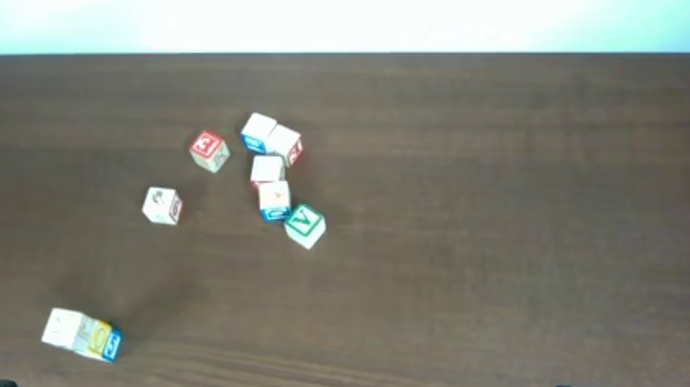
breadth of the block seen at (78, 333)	3.4 cm
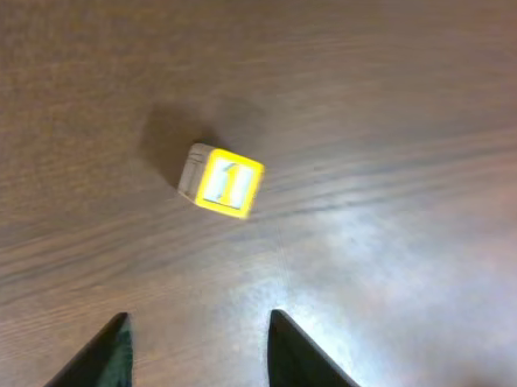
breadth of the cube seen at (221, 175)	3.0 cm
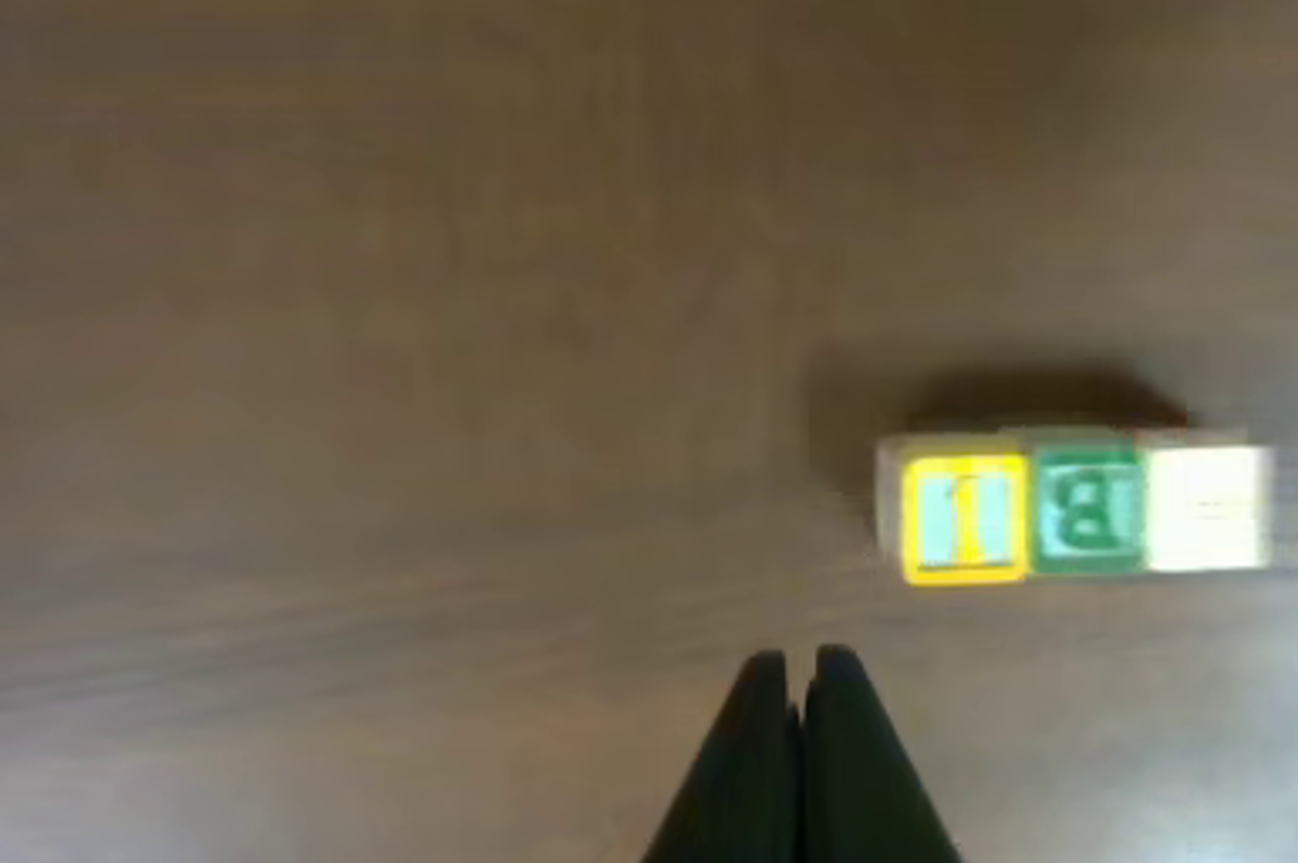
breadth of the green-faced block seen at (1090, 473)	2.7 cm
